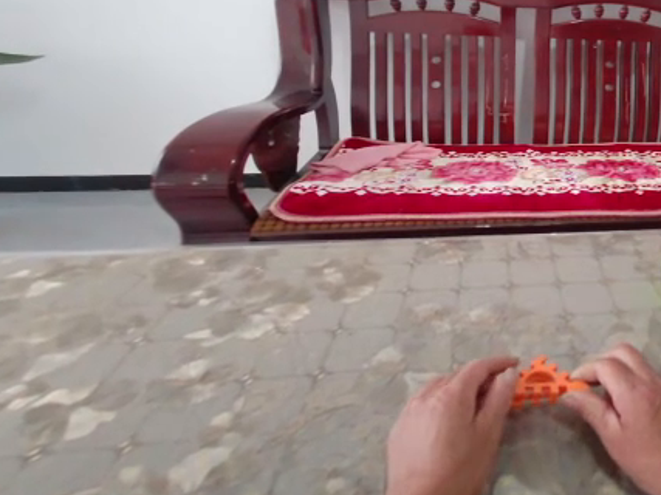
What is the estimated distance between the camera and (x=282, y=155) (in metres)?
1.300

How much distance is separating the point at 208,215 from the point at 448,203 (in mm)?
408

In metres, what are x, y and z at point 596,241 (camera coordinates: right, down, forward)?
(0.330, 0.016, 0.627)

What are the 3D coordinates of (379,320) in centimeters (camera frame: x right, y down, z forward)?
(5.2, 9.9, 59.6)

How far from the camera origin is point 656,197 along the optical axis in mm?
872

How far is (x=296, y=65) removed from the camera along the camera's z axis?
1338mm

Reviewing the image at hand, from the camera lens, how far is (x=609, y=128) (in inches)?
48.34

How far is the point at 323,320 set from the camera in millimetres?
614

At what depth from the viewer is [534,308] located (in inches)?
21.88

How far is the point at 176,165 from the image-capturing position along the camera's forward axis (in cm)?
101.6

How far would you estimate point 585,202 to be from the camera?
0.923 metres

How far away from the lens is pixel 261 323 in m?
0.631

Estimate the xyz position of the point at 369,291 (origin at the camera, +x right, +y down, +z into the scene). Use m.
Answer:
(0.044, 0.067, 0.635)
